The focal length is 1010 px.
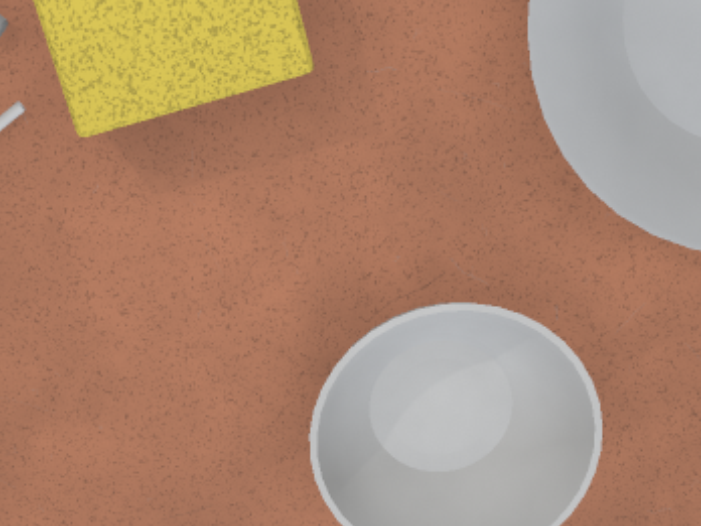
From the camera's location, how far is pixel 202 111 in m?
0.41

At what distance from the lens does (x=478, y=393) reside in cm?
44.8

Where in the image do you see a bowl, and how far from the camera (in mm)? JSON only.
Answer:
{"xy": [456, 436], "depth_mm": 452}

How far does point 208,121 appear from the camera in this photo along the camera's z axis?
16.27 inches

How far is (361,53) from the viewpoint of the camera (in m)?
0.41

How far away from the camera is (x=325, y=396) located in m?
0.40

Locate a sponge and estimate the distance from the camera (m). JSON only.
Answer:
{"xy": [174, 23], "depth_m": 0.364}

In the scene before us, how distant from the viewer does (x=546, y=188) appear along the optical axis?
0.43m

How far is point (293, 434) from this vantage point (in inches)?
17.75

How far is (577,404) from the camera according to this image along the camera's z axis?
42.5cm
